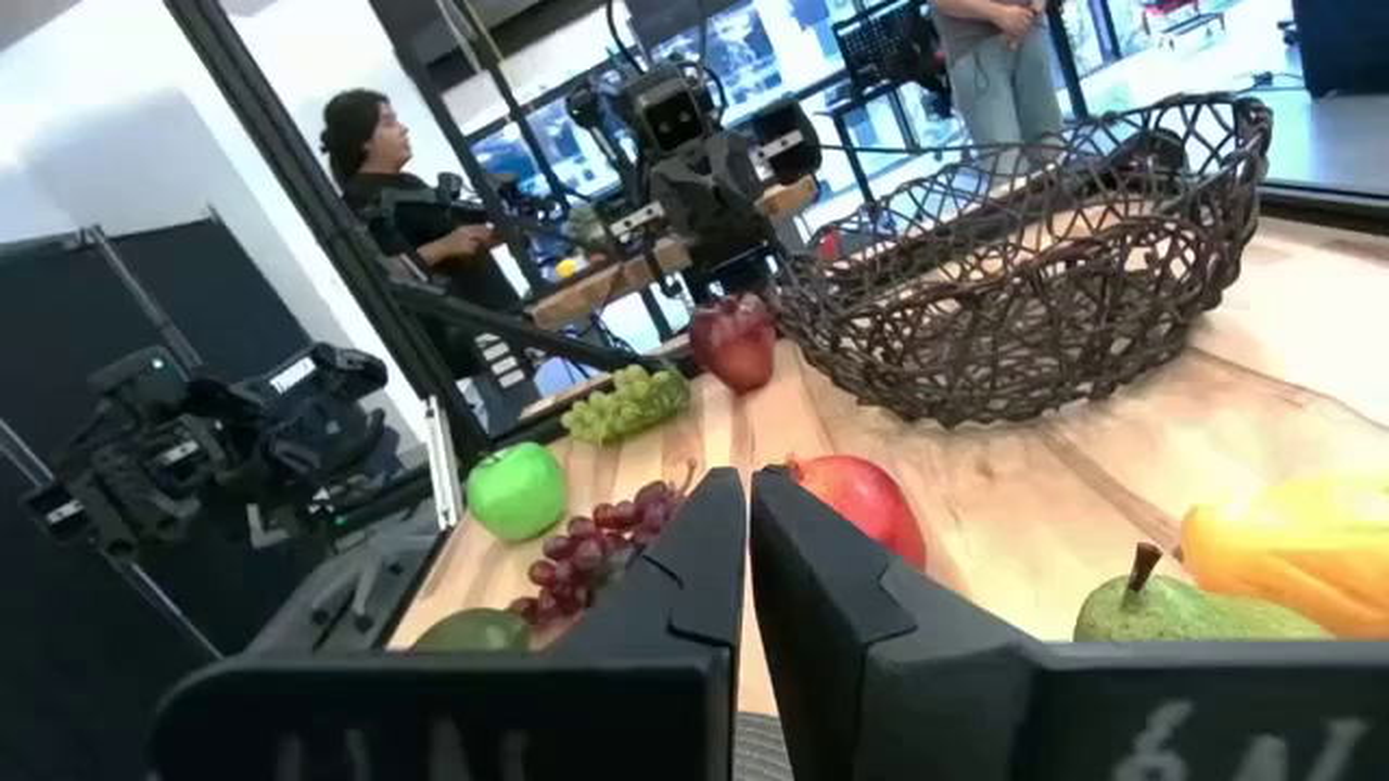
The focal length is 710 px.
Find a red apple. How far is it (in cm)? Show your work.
Pixel: (730, 326)
Opposite edges: (732, 296), (732, 389)
Span in the image = 389 - 296 = 93 px
Real span ≈ 8.6 cm
Depth = focal length · real span / span in the image = 710 · 8.6 / 93 = 65.7 cm
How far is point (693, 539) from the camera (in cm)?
8.1
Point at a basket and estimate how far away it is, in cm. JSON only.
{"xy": [1014, 283], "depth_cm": 36.2}
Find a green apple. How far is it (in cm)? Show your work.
Pixel: (517, 487)
Opposite edges: (473, 515), (562, 471)
Span in the image = √((562 - 473)² + (515 - 471)²) = 99 px
Real span ≈ 8.1 cm
Depth = focal length · real span / span in the image = 710 · 8.1 / 99 = 58.1 cm
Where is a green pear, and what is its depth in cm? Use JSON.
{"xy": [1140, 608], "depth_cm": 19.2}
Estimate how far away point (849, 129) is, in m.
4.548
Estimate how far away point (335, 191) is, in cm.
72.9
